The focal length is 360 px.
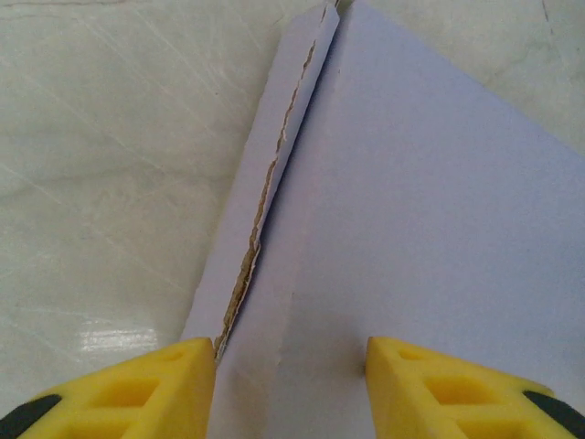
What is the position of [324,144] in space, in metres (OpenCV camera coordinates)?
(0.009, -0.019, 0.091)

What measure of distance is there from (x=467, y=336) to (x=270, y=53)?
11.6 cm

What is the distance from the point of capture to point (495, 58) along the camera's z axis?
6.25 inches

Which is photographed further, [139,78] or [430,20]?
[430,20]

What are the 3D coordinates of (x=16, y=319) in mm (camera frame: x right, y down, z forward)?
(-83, 30, 109)

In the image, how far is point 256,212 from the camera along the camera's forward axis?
0.097 m

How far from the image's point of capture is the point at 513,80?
0.167 meters

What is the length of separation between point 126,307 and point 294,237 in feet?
0.230

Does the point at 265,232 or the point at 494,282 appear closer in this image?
the point at 265,232

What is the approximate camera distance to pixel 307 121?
9.7 centimetres

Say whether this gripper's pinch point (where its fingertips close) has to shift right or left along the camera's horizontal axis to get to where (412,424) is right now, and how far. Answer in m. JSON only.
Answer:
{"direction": "right", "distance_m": 0.021}

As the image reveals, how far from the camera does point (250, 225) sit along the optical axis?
0.322 feet

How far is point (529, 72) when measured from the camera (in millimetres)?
171

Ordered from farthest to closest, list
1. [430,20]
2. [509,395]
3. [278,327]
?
1. [430,20]
2. [278,327]
3. [509,395]

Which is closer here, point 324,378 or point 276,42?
point 324,378

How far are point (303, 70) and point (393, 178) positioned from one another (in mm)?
38

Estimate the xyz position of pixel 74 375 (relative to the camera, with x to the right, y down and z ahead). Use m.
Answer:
(-0.073, 0.053, 0.121)

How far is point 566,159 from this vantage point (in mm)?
148

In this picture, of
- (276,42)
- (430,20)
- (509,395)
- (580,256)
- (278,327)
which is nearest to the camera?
(509,395)

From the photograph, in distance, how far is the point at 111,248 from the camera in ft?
0.375

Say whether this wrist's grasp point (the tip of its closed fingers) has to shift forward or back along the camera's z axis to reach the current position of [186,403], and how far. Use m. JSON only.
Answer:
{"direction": "back", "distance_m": 0.024}

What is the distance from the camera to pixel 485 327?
0.127 meters

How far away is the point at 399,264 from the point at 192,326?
7.2 cm

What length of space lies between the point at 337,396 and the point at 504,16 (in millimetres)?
168

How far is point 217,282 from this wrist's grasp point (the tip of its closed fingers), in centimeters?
3.4

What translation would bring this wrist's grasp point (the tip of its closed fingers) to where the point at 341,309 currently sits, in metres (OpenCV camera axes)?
(0.013, -0.012, 0.000)
